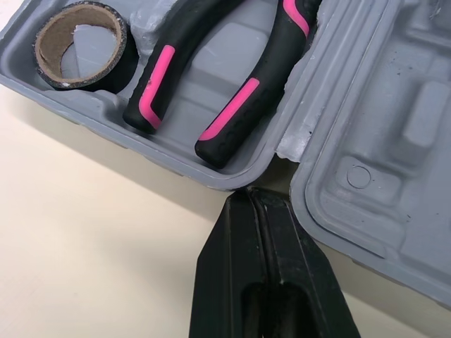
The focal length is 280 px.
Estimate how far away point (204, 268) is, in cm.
6.4
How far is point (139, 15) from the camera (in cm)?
10.8
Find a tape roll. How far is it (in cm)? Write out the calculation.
Location: (53, 40)
Edge pixels: (34, 43), (136, 49)
Span in pixels = sqrt((136 - 34)^2 + (49 - 43)^2) = 102 px
True span ≈ 4.1 cm
Distance from the camera = focal length * true span / span in pixels = 280 * 4.1 / 102 = 11.3 cm
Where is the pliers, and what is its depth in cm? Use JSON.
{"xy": [192, 19], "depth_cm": 10.4}
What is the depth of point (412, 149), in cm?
8.7
